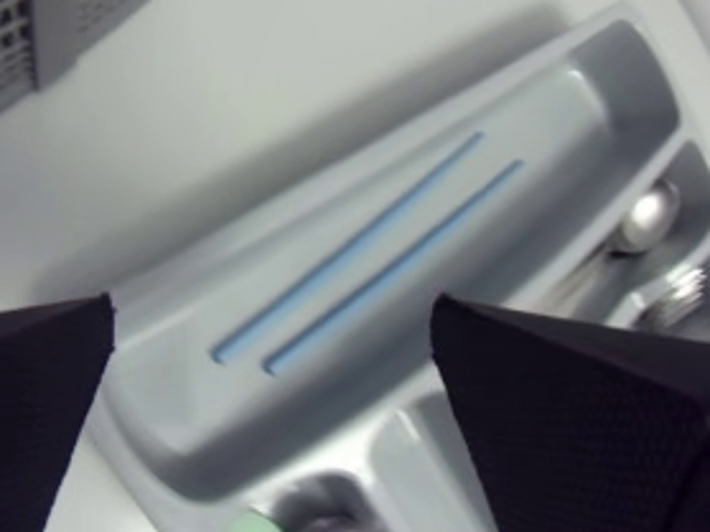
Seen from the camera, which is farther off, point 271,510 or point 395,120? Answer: point 395,120
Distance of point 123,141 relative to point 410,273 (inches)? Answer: 5.5 inches
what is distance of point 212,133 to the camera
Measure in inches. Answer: 9.3 inches
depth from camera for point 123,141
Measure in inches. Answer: 8.6 inches
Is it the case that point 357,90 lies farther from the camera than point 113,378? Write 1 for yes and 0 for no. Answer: 1
